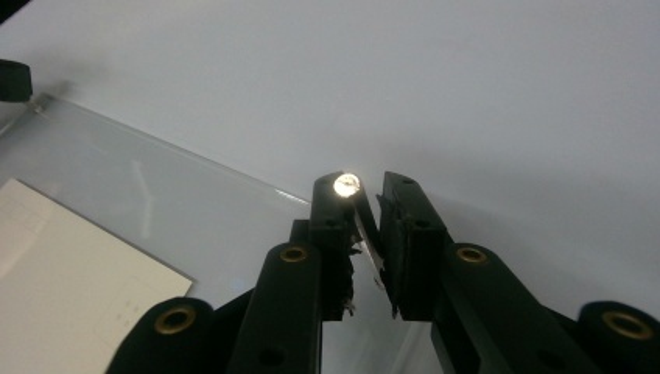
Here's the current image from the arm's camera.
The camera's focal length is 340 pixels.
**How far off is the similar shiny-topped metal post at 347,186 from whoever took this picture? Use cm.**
The similar shiny-topped metal post at 347,186 appears at a camera distance of 10.1 cm.

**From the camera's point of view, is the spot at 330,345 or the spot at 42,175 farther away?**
In this photo, of the spot at 42,175 and the spot at 330,345, the more distant one is the spot at 42,175.

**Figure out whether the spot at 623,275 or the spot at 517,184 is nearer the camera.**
Out of the spot at 517,184 and the spot at 623,275, closest to the camera is the spot at 623,275.

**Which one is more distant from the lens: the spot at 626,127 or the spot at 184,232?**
Comparing how far the spot at 626,127 and the spot at 184,232 are from the camera, the farther is the spot at 184,232.

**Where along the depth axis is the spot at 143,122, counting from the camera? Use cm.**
The camera is separated from the spot at 143,122 by 22.4 cm.

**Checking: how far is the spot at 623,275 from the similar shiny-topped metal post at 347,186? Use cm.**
From the spot at 623,275 to the similar shiny-topped metal post at 347,186 it is 9.1 cm.

